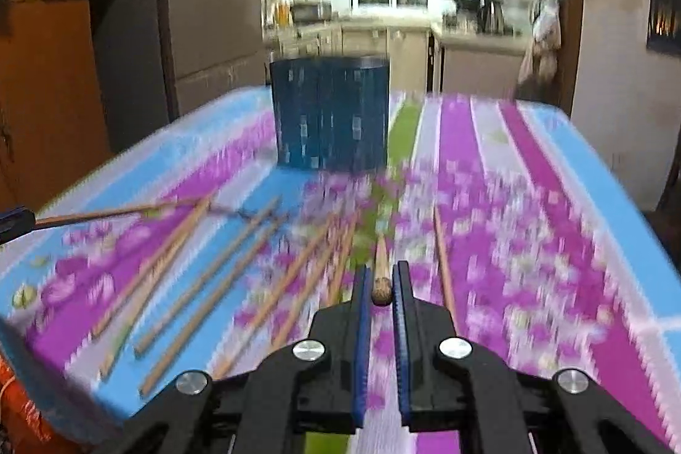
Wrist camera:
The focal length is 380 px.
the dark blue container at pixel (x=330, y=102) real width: 5.5 inches
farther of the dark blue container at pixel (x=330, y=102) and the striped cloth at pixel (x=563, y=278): The dark blue container
